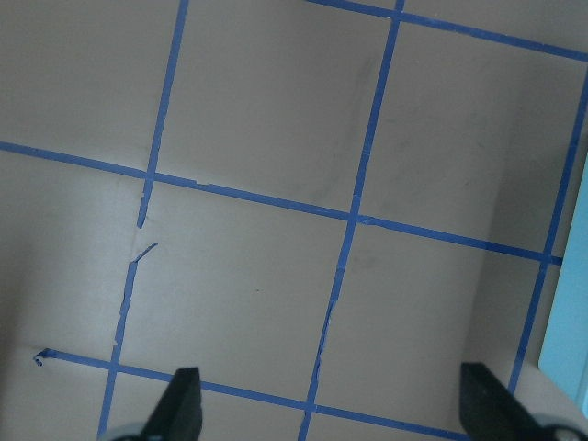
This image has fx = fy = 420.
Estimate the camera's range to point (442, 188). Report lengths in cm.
~51.0 cm
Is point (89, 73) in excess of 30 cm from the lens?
yes
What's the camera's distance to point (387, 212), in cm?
~51.2 cm
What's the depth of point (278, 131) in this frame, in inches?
~19.9 in
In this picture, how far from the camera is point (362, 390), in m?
~0.528 m
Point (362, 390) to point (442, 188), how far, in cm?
~26.8 cm
